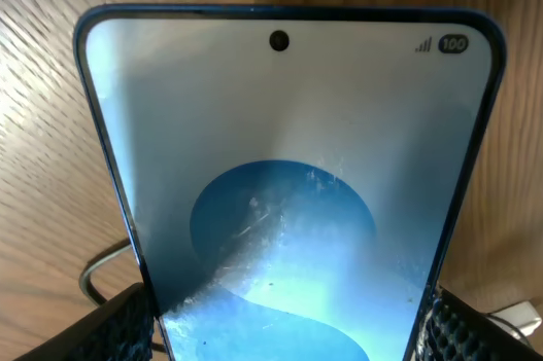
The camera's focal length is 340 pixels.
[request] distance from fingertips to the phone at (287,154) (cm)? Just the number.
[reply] 4.9
